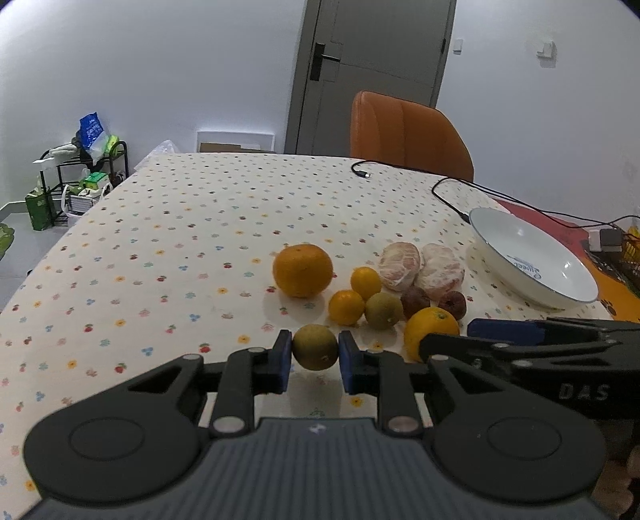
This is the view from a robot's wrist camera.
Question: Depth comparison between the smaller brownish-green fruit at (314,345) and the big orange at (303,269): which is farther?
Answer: The big orange.

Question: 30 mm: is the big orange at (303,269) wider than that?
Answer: Yes.

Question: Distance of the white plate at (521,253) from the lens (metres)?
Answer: The depth is 0.351 m.

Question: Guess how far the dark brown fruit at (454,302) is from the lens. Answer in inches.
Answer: Its depth is about 8.6 in.

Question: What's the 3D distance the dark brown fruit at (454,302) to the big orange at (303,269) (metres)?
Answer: Roughly 0.122 m.

